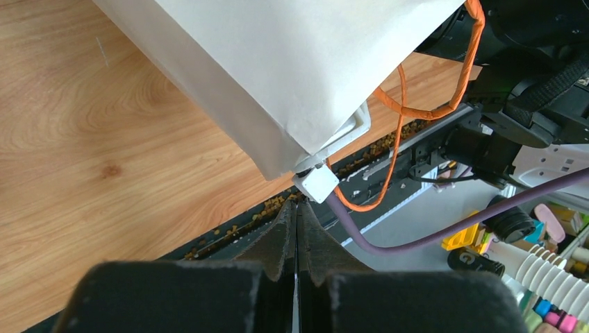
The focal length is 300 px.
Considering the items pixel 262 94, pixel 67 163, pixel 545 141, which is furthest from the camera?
pixel 67 163

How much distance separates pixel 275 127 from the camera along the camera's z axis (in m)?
0.115

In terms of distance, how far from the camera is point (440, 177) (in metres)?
0.600

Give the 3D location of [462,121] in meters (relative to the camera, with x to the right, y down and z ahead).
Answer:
(0.299, -0.088, 0.548)

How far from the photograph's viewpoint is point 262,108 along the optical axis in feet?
0.370

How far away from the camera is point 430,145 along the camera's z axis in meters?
0.526

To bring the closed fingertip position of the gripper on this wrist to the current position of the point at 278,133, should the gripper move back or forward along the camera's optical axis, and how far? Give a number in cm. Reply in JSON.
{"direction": "back", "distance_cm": 3.4}

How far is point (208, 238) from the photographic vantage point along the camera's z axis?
369mm

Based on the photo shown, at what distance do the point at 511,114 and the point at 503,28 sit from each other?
0.175 ft

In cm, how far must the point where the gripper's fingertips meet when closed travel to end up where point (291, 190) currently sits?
26.8

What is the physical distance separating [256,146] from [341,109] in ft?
0.123

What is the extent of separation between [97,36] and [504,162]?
0.518 m

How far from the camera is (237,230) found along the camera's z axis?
0.392 metres

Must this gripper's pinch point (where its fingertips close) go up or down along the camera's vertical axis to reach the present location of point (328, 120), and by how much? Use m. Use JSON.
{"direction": "up", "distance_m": 0.036}

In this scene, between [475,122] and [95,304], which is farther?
[475,122]

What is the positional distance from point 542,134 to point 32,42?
1.157ft

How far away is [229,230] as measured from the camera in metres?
0.384

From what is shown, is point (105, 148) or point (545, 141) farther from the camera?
point (105, 148)

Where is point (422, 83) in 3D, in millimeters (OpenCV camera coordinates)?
(191, -134, 465)

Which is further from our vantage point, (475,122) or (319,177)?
(475,122)

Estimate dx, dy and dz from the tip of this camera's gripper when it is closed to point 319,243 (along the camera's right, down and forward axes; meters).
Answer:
(0.007, 0.005, -0.060)

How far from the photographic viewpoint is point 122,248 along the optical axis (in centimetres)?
31.0

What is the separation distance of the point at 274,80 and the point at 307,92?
0.013m

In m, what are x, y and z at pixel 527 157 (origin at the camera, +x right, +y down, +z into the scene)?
(0.316, -0.016, 0.412)

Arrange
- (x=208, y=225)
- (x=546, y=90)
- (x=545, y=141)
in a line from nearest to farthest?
(x=546, y=90)
(x=545, y=141)
(x=208, y=225)

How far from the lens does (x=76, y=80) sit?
0.238 m

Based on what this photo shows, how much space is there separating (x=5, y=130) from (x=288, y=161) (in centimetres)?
24.6
